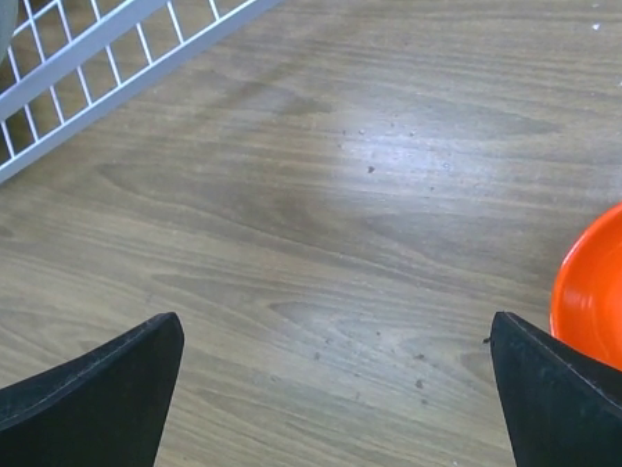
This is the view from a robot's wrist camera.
Question: Does the point at (516,146) appear closer to the camera than the point at (209,245) in this picture?
Answer: Yes.

Question: The point at (35,205) and the point at (147,81): which of them is farther from the lens?
Answer: The point at (35,205).

Question: Check whether the point at (471,46) lies at a greater depth than the point at (297,122).
Answer: No.

Question: Looking at this photo, what's the depth of the point at (90,11)?
Answer: Around 424 mm.

Question: Report the point-to-point distance between the point at (209,245) and the point at (516,146).
Answer: Around 208 mm.

